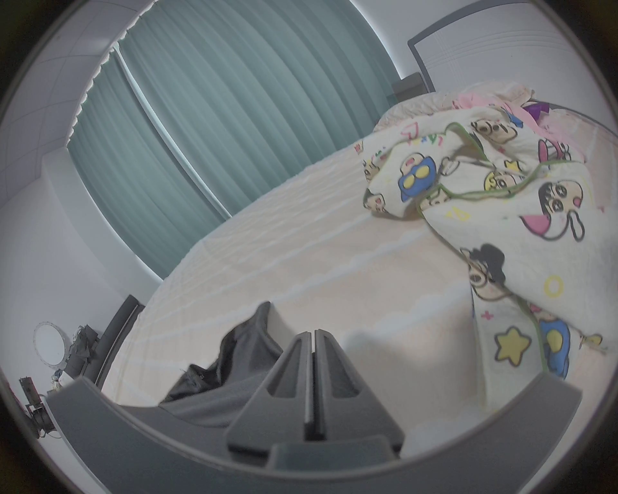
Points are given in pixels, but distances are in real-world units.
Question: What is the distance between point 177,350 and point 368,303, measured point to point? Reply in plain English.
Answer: Somewhere around 33.5 cm.

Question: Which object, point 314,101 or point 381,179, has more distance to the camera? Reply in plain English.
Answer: That would be point 314,101.

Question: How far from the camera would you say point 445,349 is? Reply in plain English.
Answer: Point 445,349 sits about 7.4 cm away.

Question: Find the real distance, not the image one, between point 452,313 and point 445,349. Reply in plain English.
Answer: ~2.5 cm

